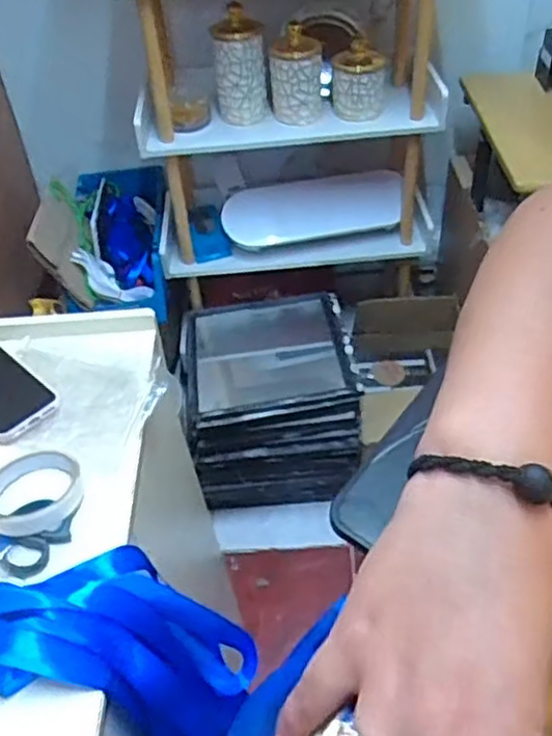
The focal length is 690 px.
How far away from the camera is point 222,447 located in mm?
1481

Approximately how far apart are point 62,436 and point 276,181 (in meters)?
1.18

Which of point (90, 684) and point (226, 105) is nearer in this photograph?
point (90, 684)

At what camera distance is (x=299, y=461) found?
1.52 metres

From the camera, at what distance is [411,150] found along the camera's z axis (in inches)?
63.19

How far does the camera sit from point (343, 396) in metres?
1.46

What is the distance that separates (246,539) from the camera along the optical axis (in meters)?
1.57

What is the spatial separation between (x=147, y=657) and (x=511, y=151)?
1.07 metres

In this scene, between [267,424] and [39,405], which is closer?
[39,405]

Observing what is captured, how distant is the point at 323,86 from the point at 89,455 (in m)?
0.96

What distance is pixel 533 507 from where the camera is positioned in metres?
0.26

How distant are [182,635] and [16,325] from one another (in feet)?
1.30

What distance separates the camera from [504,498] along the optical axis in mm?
264

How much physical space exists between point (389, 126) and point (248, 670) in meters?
1.06

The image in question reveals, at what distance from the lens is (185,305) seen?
1626 mm

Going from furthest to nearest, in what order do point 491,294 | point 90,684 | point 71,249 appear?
point 71,249 → point 90,684 → point 491,294

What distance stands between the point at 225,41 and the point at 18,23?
531 mm

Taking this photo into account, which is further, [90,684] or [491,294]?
[90,684]

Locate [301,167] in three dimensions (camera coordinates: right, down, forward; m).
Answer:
(0.064, -0.508, 1.693)

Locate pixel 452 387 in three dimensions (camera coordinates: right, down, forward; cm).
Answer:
(7.4, 0.7, 29.3)

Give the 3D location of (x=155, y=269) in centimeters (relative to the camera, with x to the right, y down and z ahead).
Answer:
(-27.3, -22.6, 154.9)

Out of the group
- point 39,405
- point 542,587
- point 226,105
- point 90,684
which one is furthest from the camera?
point 226,105

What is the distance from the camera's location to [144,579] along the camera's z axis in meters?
0.64
